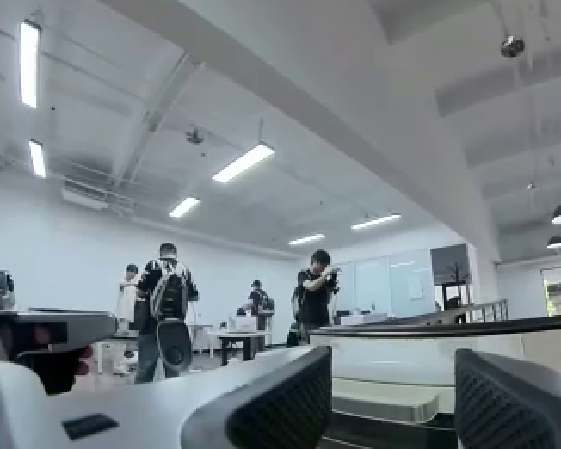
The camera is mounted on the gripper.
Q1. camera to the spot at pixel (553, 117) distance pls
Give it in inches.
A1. 92.2 in

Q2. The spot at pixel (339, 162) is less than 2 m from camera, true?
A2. no

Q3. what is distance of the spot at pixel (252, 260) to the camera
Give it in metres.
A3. 7.130 m

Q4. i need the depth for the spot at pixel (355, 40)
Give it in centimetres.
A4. 173.6 cm

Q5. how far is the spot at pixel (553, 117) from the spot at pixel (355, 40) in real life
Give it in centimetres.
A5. 356.6 cm

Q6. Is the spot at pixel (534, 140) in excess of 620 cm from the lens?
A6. no

